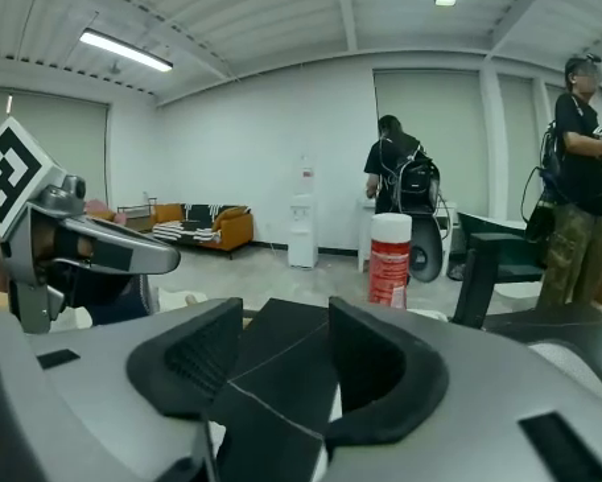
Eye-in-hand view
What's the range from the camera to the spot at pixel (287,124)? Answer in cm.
Roughly 246.0 centimeters.
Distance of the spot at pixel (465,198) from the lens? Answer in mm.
Roughly 2229 millimeters.
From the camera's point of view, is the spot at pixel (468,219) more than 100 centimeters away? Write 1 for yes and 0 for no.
1
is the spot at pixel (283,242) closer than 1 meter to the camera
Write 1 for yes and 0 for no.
0
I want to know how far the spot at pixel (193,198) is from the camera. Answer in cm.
Roughly 321.7 centimeters.
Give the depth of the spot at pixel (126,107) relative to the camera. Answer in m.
Roughly 2.304 meters.
